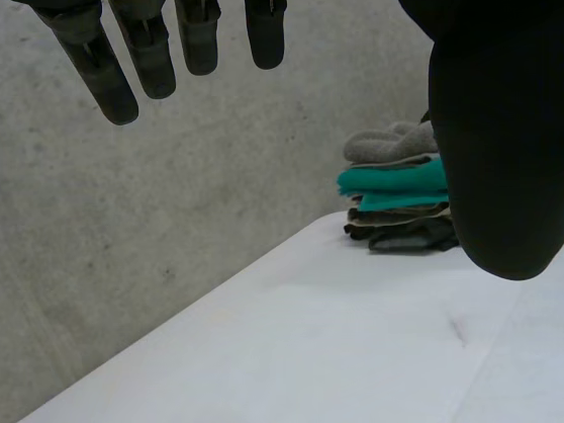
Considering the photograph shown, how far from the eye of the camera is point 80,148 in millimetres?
647

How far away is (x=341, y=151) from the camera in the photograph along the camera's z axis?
108.9 cm

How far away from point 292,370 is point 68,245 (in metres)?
0.424

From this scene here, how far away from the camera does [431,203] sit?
54.7cm

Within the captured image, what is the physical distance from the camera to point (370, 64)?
1.225 metres

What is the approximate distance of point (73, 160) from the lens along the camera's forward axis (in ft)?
2.094

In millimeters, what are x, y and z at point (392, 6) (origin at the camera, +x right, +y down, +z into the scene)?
(373, -692, 1338)

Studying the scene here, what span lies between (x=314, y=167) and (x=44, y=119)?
60.8 centimetres

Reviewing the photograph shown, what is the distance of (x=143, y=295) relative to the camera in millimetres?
691

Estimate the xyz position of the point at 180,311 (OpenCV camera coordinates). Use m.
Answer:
(-0.189, 0.185, 0.733)

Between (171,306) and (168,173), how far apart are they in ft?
0.808

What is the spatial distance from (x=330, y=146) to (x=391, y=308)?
2.206ft

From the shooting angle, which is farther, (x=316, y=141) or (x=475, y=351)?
(x=316, y=141)

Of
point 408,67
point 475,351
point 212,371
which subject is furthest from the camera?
point 408,67

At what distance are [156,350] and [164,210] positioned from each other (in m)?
0.254

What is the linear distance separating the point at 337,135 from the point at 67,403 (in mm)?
850

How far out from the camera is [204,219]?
31.06 inches

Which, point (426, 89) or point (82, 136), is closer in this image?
point (82, 136)

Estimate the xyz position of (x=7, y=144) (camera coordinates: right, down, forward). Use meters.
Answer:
(-0.409, -0.100, 0.581)

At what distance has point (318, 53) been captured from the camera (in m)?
1.068

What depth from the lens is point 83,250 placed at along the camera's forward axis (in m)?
0.635

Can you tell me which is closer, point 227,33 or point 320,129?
point 227,33

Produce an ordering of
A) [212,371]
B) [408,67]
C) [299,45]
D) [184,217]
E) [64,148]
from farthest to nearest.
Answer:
[408,67] → [299,45] → [184,217] → [64,148] → [212,371]
